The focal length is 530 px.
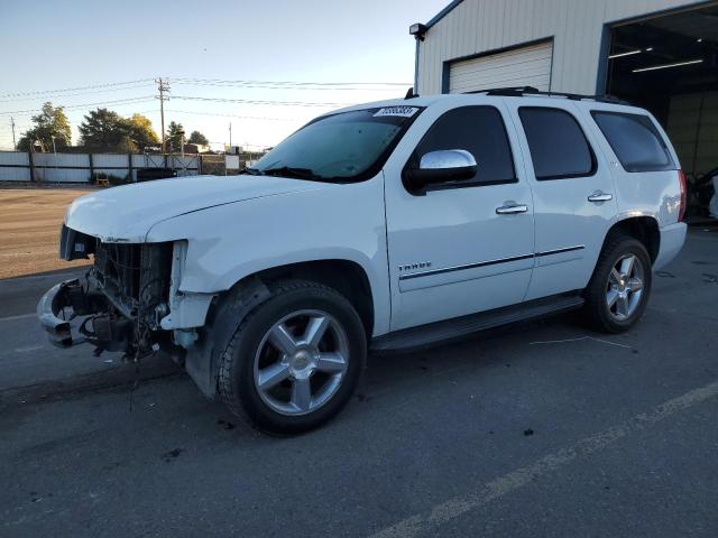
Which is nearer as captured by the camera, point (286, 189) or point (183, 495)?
point (183, 495)

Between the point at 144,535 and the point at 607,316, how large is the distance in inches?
155

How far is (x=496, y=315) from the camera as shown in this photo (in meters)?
3.87

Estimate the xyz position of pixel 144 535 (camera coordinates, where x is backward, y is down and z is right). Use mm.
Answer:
(-2219, 1110, -895)

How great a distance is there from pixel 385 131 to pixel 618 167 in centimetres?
226

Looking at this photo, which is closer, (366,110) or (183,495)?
(183,495)

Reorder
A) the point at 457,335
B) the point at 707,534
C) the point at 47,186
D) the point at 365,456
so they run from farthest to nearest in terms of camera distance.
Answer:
the point at 47,186, the point at 457,335, the point at 365,456, the point at 707,534

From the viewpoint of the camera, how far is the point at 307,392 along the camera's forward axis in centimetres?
299

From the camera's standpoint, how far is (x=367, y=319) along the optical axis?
3318 mm

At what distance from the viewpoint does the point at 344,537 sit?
2207mm

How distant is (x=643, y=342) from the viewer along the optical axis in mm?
4609

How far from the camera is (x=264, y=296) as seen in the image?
110 inches

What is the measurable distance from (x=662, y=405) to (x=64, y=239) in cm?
408

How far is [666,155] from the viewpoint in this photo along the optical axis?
16.5ft

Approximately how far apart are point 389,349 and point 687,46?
17059 millimetres

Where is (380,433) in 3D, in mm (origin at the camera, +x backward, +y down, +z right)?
(-3057, 943, 126)

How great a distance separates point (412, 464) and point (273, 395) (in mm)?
895

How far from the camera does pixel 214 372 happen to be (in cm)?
275

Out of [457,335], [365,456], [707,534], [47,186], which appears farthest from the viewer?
[47,186]

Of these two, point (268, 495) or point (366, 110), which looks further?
point (366, 110)

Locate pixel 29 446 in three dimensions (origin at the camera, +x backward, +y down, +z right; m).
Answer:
(-2.91, 0.97, -1.80)

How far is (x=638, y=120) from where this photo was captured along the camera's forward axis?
16.2ft

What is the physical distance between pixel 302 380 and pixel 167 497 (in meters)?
0.88
